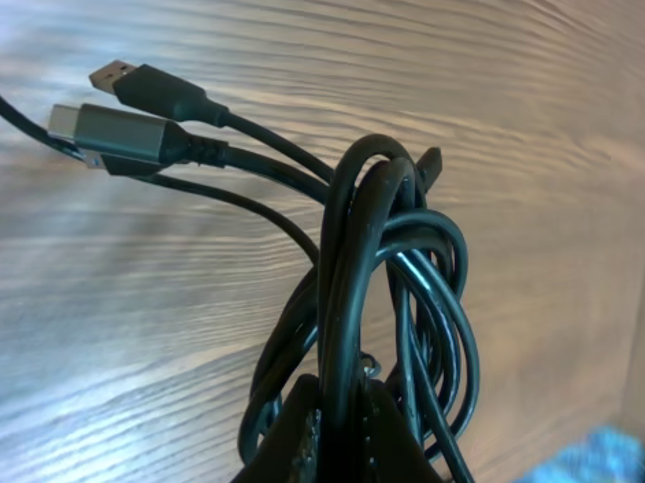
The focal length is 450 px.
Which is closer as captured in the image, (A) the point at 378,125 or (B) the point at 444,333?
(B) the point at 444,333

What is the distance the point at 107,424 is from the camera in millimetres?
266

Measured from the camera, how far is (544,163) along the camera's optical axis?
1.504 ft

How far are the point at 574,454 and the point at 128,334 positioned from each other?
2.170 ft

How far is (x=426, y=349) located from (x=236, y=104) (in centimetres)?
20.0

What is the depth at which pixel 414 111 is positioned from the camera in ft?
1.142

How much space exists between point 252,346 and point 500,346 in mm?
297

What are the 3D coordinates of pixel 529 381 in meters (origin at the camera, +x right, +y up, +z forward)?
(0.250, -0.169, 0.521)

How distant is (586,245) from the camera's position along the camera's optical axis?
0.541m

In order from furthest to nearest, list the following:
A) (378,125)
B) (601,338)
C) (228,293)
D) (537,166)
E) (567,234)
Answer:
(601,338), (567,234), (537,166), (378,125), (228,293)

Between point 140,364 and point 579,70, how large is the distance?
50.4 cm

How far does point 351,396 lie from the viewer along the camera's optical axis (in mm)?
84

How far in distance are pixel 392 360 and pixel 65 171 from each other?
283 mm

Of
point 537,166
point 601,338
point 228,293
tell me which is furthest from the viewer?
point 601,338

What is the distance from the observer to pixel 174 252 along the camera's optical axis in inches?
10.58

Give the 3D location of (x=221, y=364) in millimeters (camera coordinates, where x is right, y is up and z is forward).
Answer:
(-67, -82, 299)

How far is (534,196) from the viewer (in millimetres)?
458

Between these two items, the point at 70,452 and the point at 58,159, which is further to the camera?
the point at 70,452

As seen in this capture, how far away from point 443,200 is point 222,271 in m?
0.202

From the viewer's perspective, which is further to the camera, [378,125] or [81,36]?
[378,125]

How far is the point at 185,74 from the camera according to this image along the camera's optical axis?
0.254m

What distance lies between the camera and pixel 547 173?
46.3cm

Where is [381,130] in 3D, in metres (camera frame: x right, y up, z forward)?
(0.045, 0.084, 0.334)
